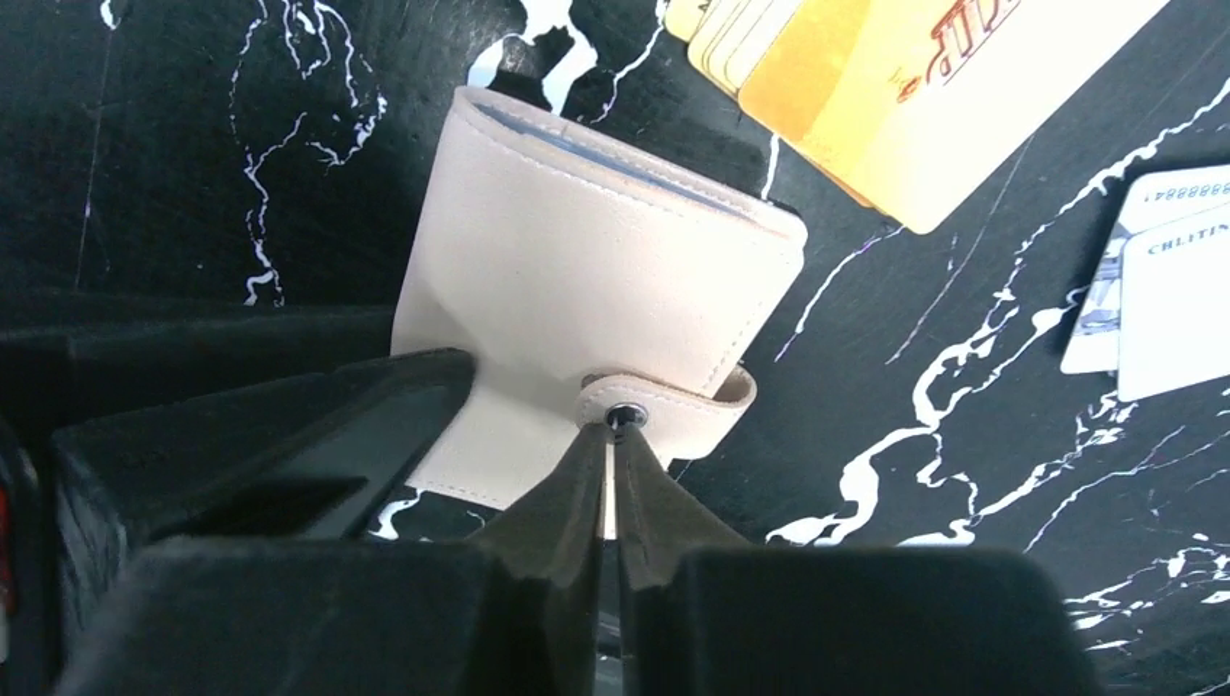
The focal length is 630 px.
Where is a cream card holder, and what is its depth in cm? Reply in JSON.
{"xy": [604, 268], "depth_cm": 13.4}
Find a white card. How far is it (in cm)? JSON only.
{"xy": [1177, 257], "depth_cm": 14.1}
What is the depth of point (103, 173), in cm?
13.6
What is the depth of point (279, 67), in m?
0.122
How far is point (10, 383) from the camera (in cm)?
9.5
